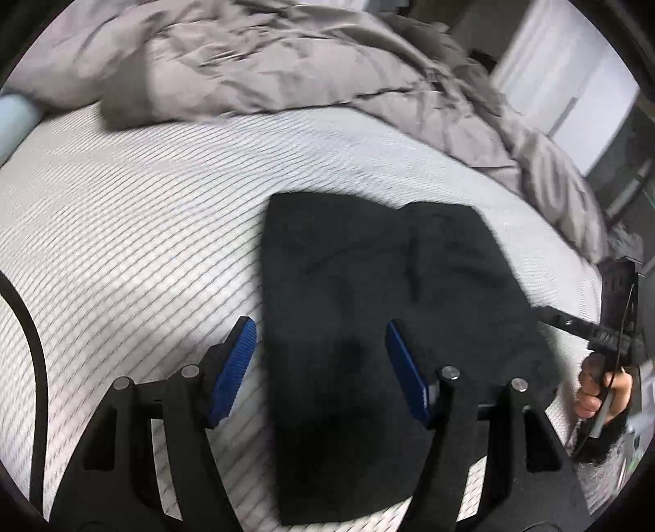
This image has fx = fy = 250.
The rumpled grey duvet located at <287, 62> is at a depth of 13.5 inches.
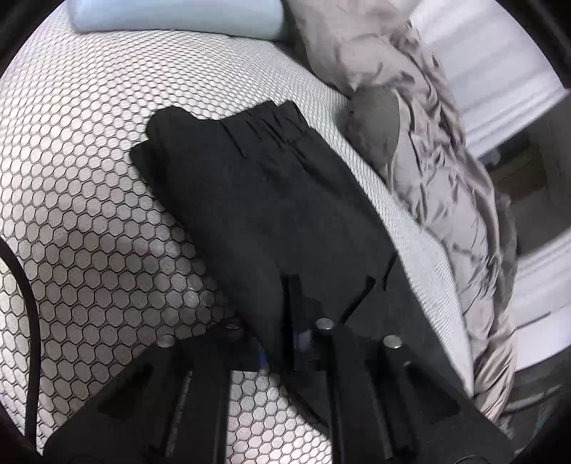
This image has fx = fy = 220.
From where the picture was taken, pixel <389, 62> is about 11.8 inches away.
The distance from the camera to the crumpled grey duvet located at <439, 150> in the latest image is 13.9 inches.
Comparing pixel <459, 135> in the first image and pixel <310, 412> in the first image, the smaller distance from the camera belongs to pixel <310, 412> in the first image.
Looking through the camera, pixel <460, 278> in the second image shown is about 16.5 inches away.
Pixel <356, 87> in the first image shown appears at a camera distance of 16.4 inches.
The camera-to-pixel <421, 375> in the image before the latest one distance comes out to 2.8 inches.
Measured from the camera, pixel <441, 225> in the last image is 14.5 inches away.
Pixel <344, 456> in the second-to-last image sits 3.6 inches from the camera.
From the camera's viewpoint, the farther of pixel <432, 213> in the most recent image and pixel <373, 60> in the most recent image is pixel <432, 213> in the most recent image.
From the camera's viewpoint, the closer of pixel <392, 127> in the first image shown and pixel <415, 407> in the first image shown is pixel <415, 407> in the first image shown.
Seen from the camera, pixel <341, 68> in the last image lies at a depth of 11.6 inches.
